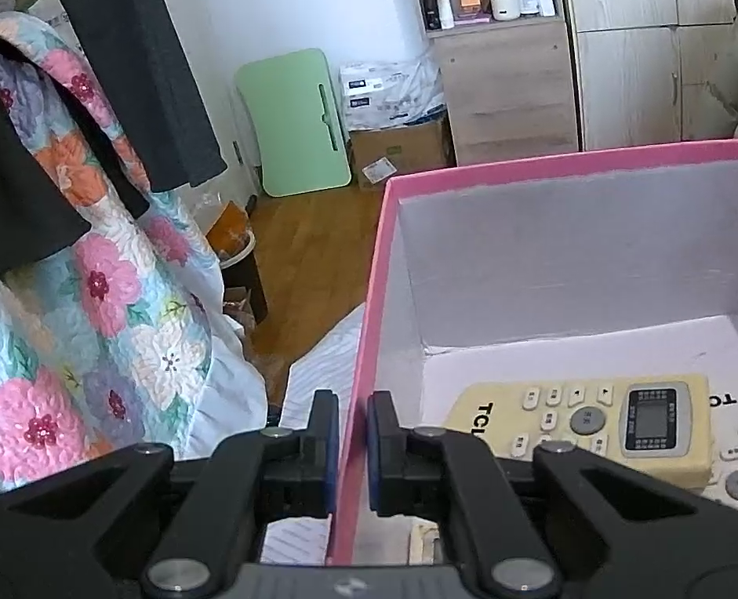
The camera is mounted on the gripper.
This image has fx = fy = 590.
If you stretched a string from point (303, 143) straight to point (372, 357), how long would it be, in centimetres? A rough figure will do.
235 centimetres.
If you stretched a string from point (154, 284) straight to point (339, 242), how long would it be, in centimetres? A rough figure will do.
113 centimetres.
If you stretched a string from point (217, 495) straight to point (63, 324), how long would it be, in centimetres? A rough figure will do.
87 centimetres.
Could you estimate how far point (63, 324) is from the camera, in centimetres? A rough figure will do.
82 centimetres.
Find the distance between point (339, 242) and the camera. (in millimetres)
2078 millimetres.
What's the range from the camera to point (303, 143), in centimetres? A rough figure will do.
242 centimetres.
